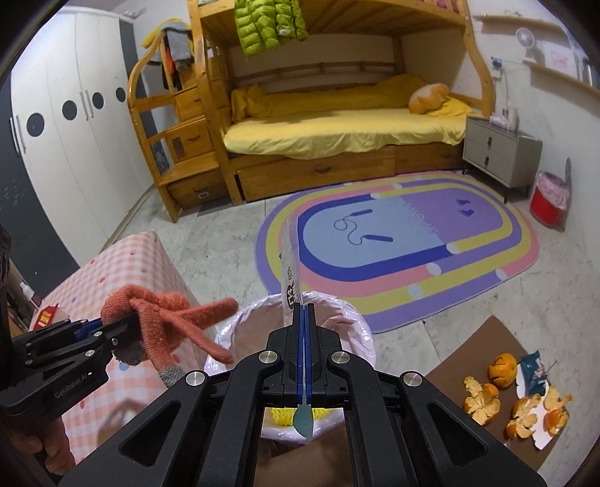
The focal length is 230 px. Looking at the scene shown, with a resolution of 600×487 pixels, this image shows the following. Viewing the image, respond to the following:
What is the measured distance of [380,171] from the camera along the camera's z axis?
1.273 m

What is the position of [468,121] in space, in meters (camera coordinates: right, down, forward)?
(1.048, -0.847, 1.000)

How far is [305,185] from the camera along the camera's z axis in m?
1.281

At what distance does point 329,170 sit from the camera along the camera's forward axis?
1.235 metres

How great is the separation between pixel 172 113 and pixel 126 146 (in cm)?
77.9

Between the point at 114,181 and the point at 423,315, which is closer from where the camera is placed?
the point at 423,315

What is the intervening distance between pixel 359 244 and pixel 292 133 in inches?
26.77

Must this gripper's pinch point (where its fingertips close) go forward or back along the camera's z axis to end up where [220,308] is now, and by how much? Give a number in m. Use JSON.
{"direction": "forward", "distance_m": 0.054}

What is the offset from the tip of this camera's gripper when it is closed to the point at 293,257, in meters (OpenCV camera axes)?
(-0.007, -0.035, 0.007)

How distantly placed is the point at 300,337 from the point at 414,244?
2.913 feet

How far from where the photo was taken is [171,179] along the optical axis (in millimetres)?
1163

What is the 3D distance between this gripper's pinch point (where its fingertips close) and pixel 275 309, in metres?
0.315

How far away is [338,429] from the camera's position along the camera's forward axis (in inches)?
9.17

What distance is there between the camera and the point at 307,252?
35.97 inches

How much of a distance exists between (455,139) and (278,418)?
1.662m

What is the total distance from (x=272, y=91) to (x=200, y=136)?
1.207 metres

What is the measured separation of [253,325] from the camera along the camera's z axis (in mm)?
421

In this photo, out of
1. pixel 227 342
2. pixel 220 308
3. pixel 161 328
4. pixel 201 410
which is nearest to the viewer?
pixel 201 410

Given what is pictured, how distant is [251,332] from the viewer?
0.418 metres

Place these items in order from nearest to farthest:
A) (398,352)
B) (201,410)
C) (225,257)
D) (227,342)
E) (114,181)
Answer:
(201,410), (227,342), (398,352), (225,257), (114,181)

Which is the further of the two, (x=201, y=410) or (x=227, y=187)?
(x=227, y=187)

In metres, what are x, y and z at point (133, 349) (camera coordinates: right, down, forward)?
(-0.123, 0.069, 0.124)

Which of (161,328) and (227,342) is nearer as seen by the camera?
(161,328)

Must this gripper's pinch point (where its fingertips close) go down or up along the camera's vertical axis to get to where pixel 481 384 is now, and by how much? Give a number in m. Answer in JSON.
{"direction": "down", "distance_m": 0.139}

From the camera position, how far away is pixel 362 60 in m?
1.822

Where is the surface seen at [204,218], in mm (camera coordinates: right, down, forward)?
(-585, -213, 1270)

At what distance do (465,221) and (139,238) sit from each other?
1.256 metres
